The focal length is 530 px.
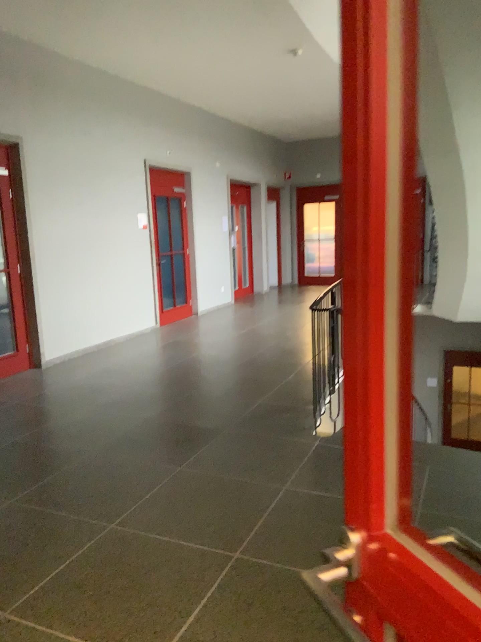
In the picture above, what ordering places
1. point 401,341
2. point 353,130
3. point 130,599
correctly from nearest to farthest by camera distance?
point 353,130
point 401,341
point 130,599

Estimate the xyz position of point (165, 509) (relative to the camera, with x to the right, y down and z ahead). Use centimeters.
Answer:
(-39, 103, 281)

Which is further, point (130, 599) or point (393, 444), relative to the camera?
point (130, 599)

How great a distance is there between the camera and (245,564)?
232cm

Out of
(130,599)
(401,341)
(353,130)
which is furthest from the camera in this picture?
(130,599)

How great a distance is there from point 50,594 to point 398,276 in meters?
2.20

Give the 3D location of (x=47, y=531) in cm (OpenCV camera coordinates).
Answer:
(-95, 108, 263)

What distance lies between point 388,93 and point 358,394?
0.32 m

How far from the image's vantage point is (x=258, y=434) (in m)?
3.80

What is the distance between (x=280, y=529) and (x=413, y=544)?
6.95 ft

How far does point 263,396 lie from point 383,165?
4215 mm

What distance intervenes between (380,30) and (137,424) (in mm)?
3833

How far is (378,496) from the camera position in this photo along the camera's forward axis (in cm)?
60

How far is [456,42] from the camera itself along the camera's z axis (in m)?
3.86

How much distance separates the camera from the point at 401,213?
1.87ft

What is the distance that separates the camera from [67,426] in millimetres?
4039

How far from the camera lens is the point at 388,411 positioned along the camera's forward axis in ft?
2.05

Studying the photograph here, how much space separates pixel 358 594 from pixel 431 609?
15 centimetres

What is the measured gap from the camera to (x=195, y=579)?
2238mm

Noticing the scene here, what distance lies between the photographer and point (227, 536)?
8.33ft

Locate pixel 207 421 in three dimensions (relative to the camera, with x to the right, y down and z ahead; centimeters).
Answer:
(-24, 83, 409)
